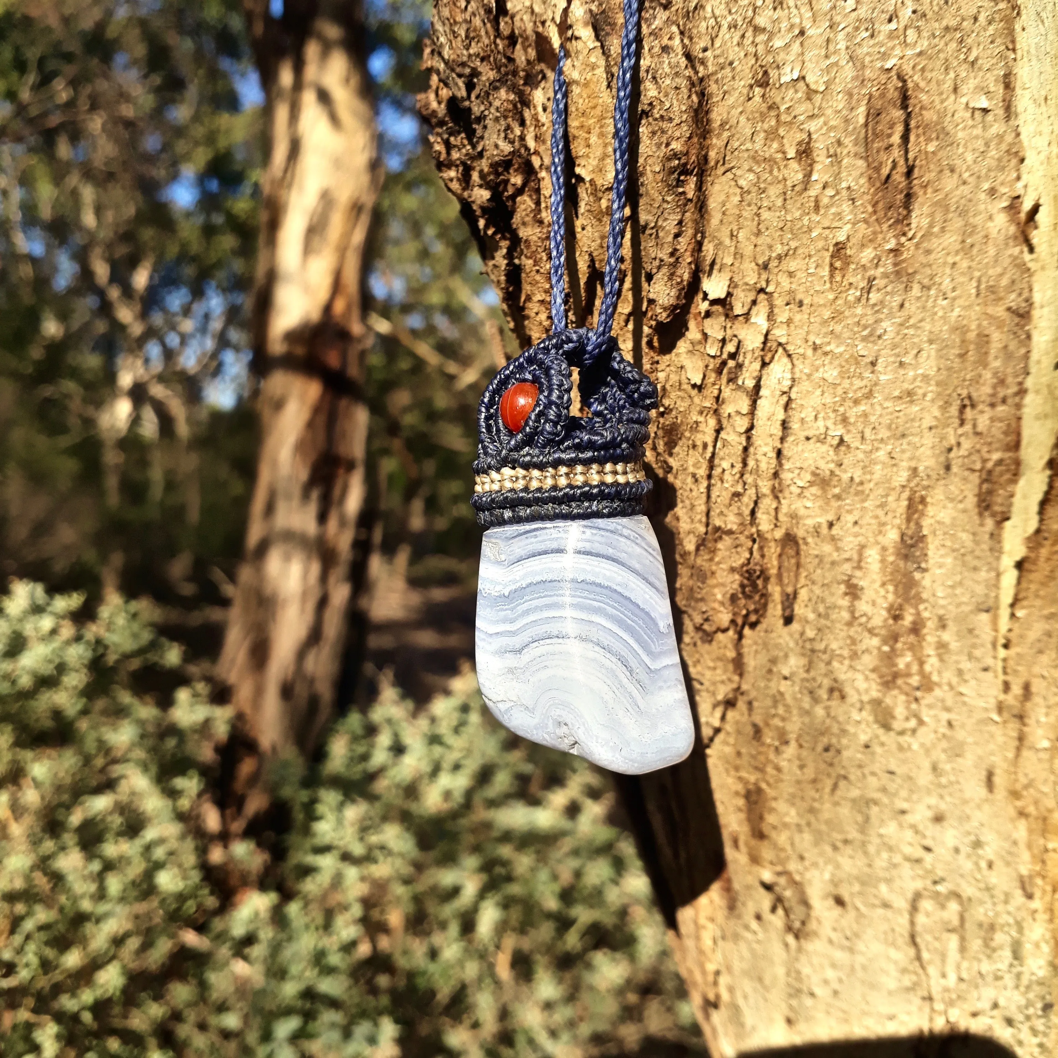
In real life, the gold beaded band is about 1 inch long.
